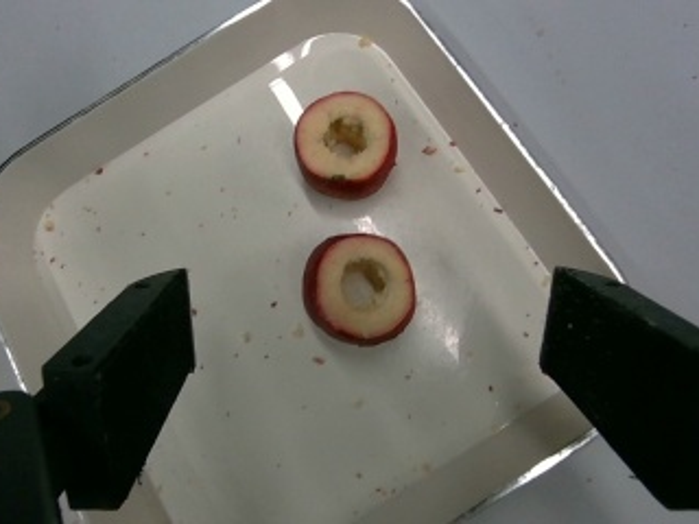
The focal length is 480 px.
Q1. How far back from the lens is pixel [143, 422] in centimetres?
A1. about 7cm

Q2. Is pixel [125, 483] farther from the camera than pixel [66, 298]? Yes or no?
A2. no

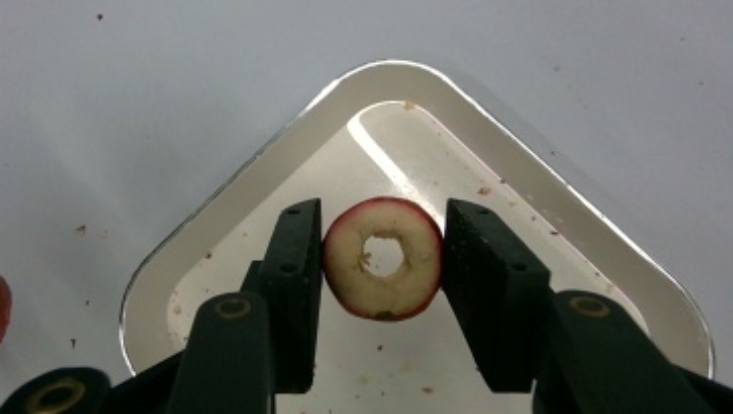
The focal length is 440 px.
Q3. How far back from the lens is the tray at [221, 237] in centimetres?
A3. about 17cm

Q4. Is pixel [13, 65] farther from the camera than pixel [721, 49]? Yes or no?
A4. yes

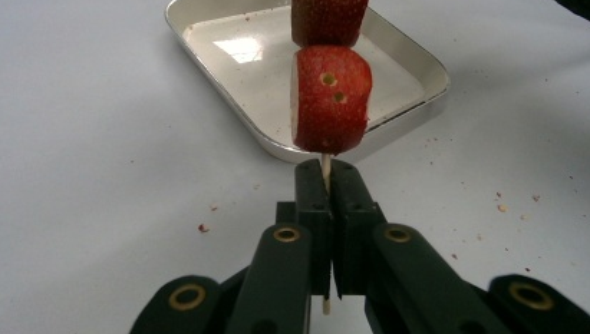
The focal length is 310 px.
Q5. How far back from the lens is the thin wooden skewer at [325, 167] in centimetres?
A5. about 9cm

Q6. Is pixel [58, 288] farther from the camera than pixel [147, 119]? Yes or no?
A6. no

